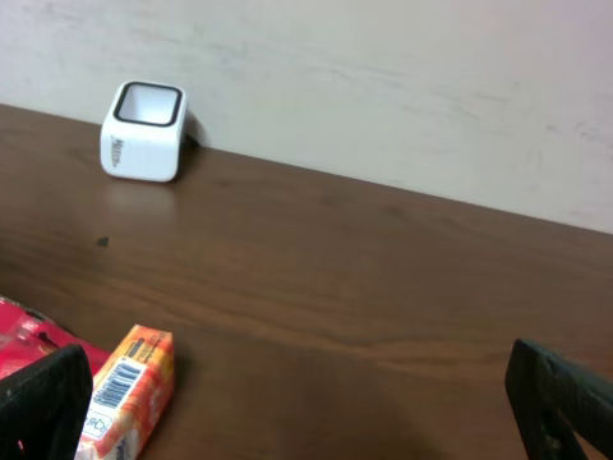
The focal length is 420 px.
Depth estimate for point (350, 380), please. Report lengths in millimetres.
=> Approximately 301 millimetres.
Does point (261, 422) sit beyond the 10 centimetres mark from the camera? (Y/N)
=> Y.
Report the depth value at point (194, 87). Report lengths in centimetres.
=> 55.7 centimetres, roughly.
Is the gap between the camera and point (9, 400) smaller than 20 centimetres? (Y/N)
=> Y.
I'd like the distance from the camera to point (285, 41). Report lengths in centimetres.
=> Approximately 51.6 centimetres.
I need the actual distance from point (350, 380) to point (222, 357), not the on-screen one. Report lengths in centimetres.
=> It comes to 9.4 centimetres.
